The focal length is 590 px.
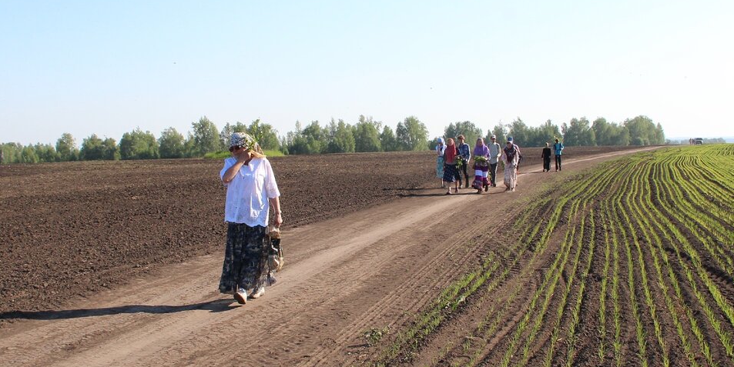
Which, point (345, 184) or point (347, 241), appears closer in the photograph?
point (347, 241)

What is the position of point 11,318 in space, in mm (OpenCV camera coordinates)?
(-3634, 1387, 6162)

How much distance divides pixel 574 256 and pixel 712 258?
1.81 m

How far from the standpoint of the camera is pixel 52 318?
616 centimetres

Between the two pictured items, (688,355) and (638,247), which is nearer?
(688,355)

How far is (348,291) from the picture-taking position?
6.94m

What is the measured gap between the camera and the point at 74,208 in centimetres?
1612

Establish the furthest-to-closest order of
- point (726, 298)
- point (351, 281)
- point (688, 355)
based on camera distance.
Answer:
point (351, 281)
point (726, 298)
point (688, 355)

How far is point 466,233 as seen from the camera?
10.7 m

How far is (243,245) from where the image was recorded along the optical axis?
6640 millimetres

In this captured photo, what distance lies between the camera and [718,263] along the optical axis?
7.85 meters

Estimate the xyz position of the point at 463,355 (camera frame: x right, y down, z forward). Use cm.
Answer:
(79, 141, 491)

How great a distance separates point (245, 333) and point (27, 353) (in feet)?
5.99

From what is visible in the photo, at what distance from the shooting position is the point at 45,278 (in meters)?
7.91

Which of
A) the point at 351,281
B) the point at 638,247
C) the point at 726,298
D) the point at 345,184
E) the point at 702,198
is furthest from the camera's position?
the point at 345,184

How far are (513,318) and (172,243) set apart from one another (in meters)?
6.79

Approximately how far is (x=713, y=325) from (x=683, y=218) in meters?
7.03

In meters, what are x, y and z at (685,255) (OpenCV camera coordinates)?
(4.55, 1.02, 8.43)

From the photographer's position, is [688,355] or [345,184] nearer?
[688,355]

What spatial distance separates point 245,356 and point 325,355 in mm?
666

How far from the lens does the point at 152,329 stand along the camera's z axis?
5718 millimetres

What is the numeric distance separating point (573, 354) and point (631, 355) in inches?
18.3

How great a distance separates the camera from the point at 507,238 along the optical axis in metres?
10.1
